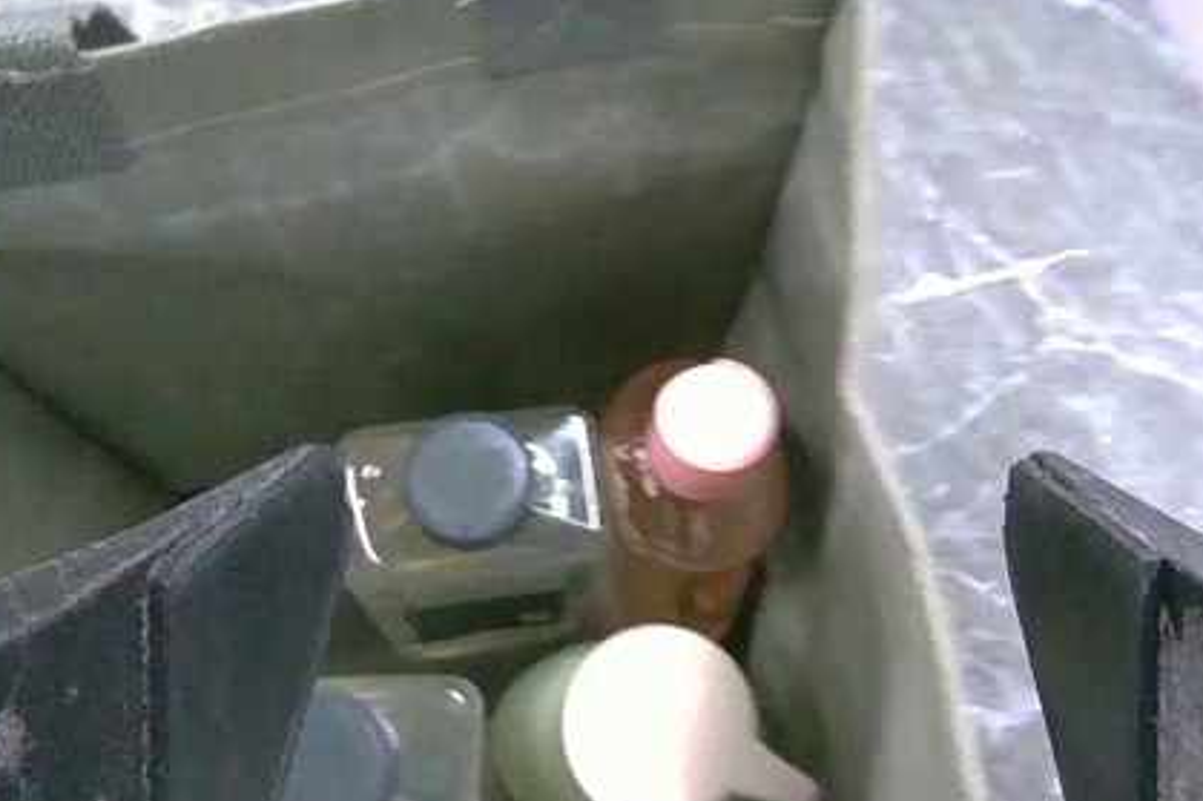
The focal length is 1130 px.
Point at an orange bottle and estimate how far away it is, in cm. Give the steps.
Position in the image: (693, 463)
Opposite edges: (611, 509), (788, 490)
Size in the image = √((788 − 611)² + (509 − 490)²) = 178 px
Actual size ≈ 4.9 cm
Depth = focal length × actual size ÷ size in the image = 1130 × 4.9 ÷ 178 = 31.1 cm
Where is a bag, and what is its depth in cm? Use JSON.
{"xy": [101, 268], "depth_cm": 29.5}
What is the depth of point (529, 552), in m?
0.31
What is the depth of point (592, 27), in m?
0.25
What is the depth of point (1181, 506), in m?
0.53
